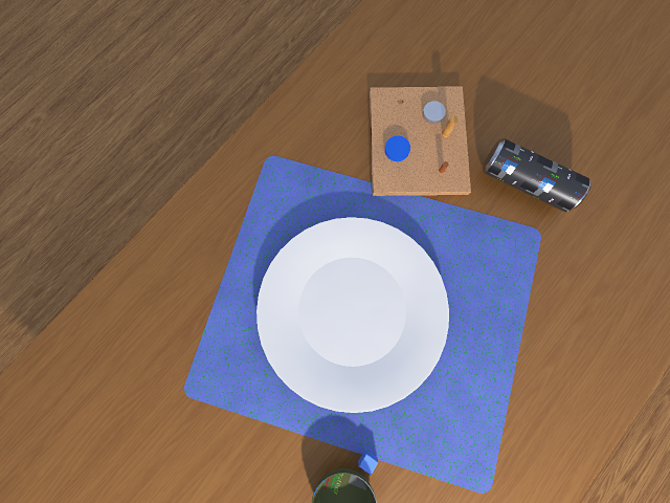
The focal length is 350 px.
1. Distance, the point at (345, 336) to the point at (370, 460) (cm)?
15.4
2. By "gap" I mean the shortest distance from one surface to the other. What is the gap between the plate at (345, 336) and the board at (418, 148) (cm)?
4.3
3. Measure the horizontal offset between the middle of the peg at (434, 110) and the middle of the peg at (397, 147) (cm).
8.2
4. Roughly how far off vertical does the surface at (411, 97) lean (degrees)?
90
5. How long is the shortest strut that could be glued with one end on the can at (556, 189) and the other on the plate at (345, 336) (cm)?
14.5
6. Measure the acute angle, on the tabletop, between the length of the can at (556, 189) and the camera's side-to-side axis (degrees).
28
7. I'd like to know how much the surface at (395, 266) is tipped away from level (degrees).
17
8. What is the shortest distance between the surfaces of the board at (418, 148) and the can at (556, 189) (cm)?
1.8
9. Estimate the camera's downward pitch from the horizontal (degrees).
79
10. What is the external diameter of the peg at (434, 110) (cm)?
3.3
